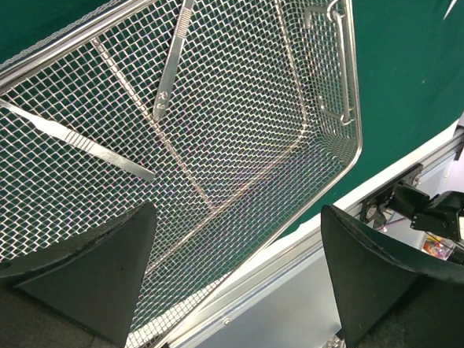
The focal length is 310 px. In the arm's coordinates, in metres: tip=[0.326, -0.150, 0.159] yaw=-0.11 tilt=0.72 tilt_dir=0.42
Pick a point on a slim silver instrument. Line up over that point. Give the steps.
Slim silver instrument: pixel (51, 127)
Spot straight below the gripper: (140, 122)
Offset right in the picture: about -0.060 m
Offset up in the picture: about 0.012 m
Picture right, in the arm's axes = (cos(yaw), sin(yaw)) = (cos(-0.11), sin(-0.11)) = (0.994, -0.110)
Picture up, in the arm's axes = (-sin(yaw), cos(yaw)) = (0.110, 0.994)
Move = offset right * picture right + offset up * picture up = -0.060 * (0.994, -0.110) + 0.012 * (0.110, 0.994) = (-0.058, 0.019) m
Goal = tip + move = (0.326, -0.150) + (-0.058, 0.019) = (0.268, -0.131) m
Length of the move = sqrt((-0.058)^2 + 0.019^2) = 0.061 m
Lined up to begin with (within 0.02 m)? 0.061 >= 0.02, so no
